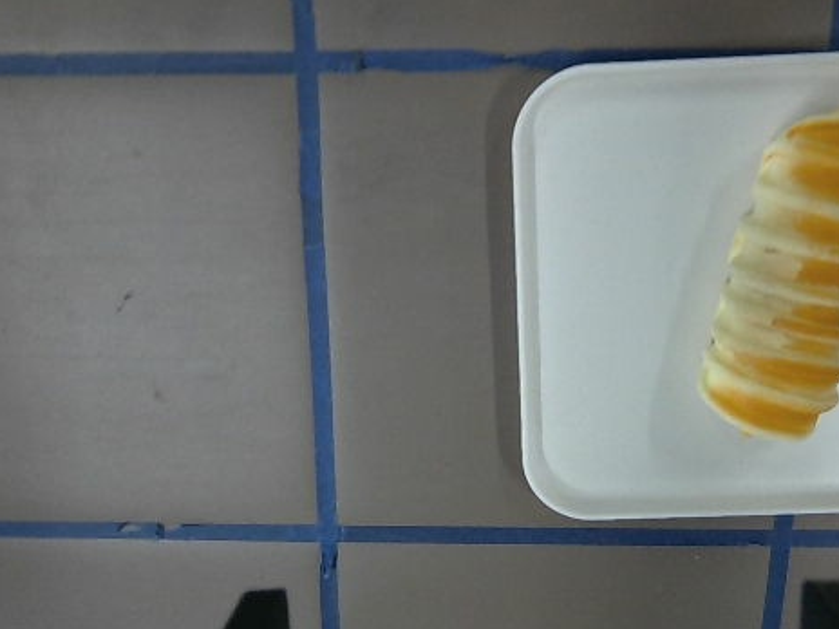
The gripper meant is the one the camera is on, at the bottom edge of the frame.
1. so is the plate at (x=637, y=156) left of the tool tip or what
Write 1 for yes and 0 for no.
0
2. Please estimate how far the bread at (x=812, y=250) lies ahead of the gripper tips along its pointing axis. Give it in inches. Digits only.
7.7
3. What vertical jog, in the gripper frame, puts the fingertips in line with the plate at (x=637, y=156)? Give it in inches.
up by 4.1
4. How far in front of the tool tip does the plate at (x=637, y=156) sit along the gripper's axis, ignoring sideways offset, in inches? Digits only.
9.1
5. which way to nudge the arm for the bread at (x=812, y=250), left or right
right
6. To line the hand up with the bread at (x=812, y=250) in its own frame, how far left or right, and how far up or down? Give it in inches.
right by 5.0, up by 2.4
